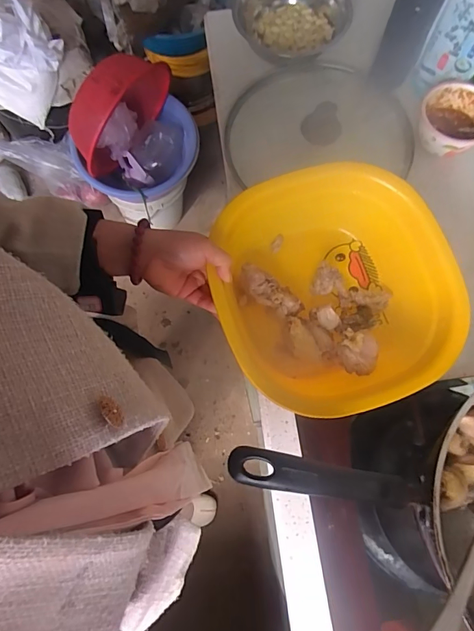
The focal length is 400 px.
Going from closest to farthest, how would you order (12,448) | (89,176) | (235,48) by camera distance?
(12,448) < (235,48) < (89,176)

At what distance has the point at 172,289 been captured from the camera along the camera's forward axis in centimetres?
43.5

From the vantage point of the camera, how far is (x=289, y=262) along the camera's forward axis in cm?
58.6

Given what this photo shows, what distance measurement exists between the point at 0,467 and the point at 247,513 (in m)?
1.223

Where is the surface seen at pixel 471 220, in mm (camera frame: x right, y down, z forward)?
(389, -160, 699)

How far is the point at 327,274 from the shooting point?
0.527m

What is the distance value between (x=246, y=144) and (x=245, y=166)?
38 millimetres

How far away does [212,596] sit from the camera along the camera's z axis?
4.102 ft

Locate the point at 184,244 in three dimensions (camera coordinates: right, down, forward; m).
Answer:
(-0.055, -0.074, 0.412)

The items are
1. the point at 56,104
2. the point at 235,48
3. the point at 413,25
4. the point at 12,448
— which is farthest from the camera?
the point at 56,104

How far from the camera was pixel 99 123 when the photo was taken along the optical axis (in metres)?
0.942

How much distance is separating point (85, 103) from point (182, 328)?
76.4cm

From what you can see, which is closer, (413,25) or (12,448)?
(12,448)

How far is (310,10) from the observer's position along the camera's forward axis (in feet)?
2.435

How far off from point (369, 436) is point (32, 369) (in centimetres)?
58.0

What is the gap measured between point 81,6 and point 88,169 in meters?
0.798

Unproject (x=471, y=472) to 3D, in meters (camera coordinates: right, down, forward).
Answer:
(0.235, 0.157, 0.428)

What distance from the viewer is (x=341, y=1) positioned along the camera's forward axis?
70.6 cm

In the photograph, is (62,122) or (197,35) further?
(62,122)

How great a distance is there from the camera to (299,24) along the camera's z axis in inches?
29.22

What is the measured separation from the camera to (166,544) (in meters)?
0.408

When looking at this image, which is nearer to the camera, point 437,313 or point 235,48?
point 437,313

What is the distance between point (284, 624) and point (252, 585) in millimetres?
123
